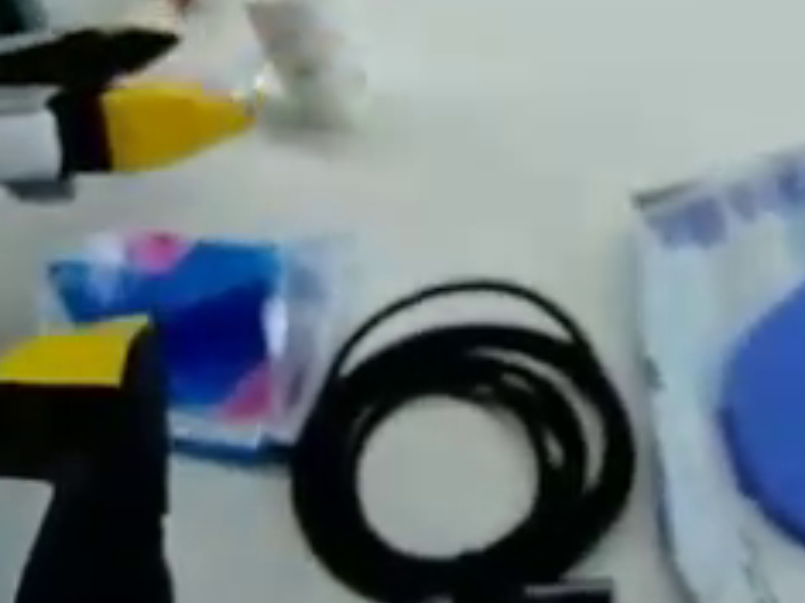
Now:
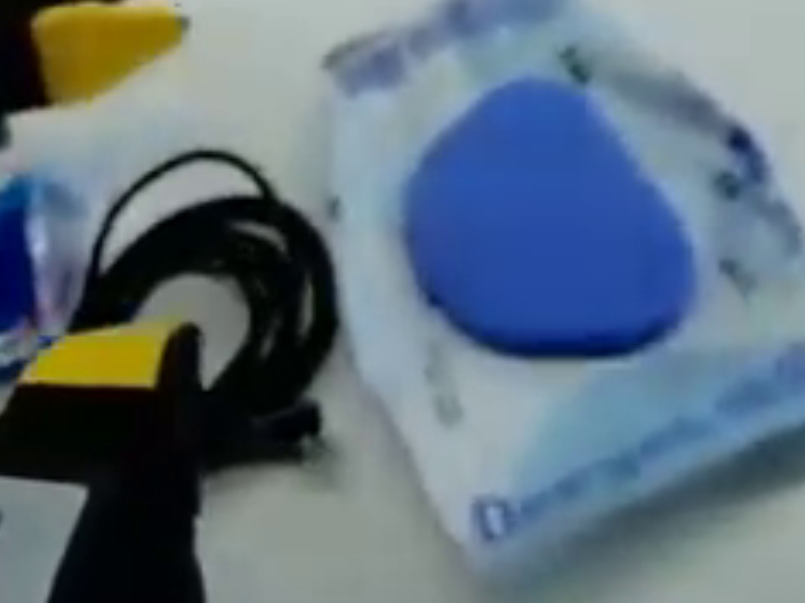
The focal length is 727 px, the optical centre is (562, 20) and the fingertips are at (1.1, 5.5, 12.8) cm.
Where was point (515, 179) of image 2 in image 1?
out of view
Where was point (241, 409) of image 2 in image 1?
[518, 572]
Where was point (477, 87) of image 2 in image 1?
out of view
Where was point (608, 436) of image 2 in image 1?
out of view
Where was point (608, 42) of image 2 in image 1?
out of view
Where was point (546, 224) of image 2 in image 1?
out of view
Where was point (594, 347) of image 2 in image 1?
out of view
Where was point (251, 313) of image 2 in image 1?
[539, 470]
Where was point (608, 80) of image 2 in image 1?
out of view
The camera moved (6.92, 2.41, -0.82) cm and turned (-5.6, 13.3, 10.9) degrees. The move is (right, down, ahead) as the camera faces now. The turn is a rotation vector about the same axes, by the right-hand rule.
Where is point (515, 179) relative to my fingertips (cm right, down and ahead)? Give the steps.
In image 1: out of view, so can't triangulate
Estimated depth ≈ 21.7 cm
Right of the camera = (x − centre x) × depth / focal length = (515 − 562) × 21.7 / 727 = -1.4 cm
Down from the camera = (y − centre y) × depth / focal length = (179 − 20) × 21.7 / 727 = 4.7 cm
Offset = (right, down, depth) − fingertips = (-1.4, 4.7, 21.7) − (1.1, 5.5, 12.8) = (-2.5, -0.8, 8.9) cm
Between the fingers? no
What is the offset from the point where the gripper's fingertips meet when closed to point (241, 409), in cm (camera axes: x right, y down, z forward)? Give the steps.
In image 1: (518, 572)
Lens distortion: too large to triangulate
Estimated depth ≈ 16.7 cm
Right of the camera ≈ -9.0 cm
Down from the camera ≈ 10.8 cm
Offset = (right, down, depth) − fingertips = (-9.0, 10.8, 16.7) − (1.1, 5.5, 12.8) = (-10.1, 5.3, 3.9) cm
Between the fingers? no
